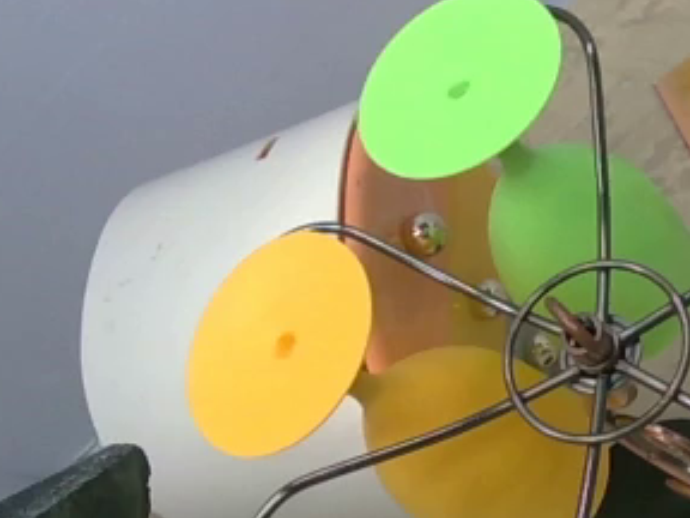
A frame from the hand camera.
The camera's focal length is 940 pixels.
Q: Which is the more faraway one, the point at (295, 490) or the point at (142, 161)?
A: point at (142, 161)
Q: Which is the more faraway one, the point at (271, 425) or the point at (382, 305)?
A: point at (382, 305)
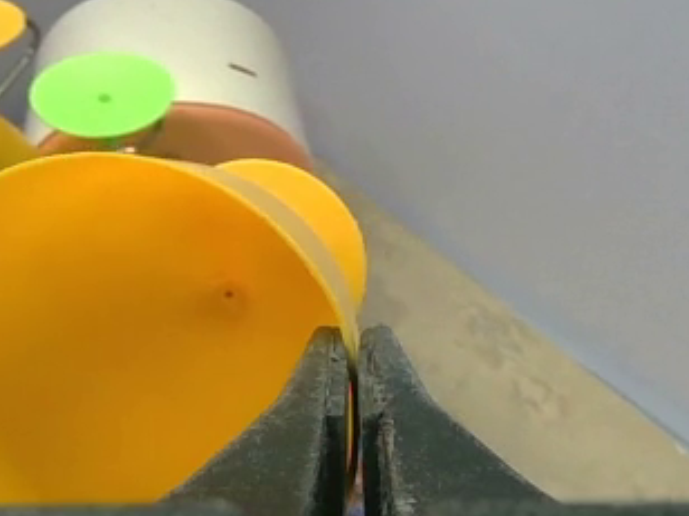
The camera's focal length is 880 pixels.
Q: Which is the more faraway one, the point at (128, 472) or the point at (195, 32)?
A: point at (195, 32)
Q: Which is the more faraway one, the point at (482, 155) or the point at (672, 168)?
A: point at (482, 155)
